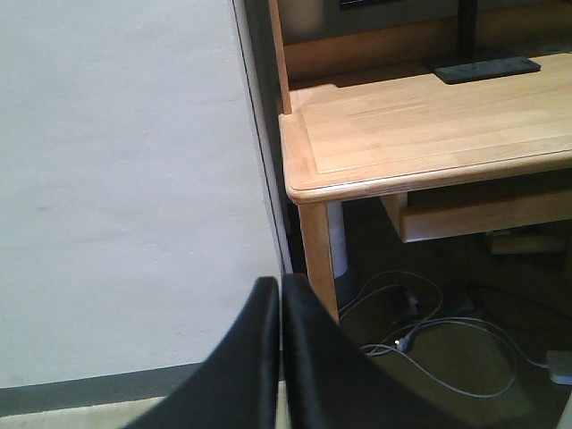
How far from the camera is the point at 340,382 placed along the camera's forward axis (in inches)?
2.74

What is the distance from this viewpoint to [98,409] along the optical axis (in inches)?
47.09

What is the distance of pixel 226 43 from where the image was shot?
744 millimetres

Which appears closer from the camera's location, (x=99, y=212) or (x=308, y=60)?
(x=99, y=212)

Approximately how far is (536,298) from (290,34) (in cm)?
102.7

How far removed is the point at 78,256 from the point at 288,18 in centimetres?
68.3

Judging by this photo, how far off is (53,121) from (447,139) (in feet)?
2.186

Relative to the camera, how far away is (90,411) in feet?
3.947

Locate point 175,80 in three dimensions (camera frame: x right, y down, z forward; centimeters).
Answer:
(-17.4, -20.0, 77.2)

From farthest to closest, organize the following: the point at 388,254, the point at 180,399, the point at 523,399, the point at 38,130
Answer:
the point at 388,254 → the point at 523,399 → the point at 38,130 → the point at 180,399

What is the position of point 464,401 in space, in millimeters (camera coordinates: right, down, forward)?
(450, 492, 1070)

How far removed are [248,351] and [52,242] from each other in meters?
0.974

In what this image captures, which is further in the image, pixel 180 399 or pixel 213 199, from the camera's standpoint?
pixel 213 199

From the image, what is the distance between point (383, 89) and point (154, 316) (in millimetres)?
719

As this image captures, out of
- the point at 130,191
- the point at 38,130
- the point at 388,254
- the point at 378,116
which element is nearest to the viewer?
the point at 378,116

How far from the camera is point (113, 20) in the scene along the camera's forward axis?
719mm

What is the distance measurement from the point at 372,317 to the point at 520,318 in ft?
1.324

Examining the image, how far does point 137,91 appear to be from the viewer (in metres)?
0.779

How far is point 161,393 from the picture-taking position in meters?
1.177

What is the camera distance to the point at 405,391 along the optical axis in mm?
67

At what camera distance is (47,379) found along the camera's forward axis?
1.146 meters

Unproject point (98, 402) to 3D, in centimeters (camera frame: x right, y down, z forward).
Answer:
(-47.5, 55.5, 120.1)

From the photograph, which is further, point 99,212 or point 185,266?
point 185,266
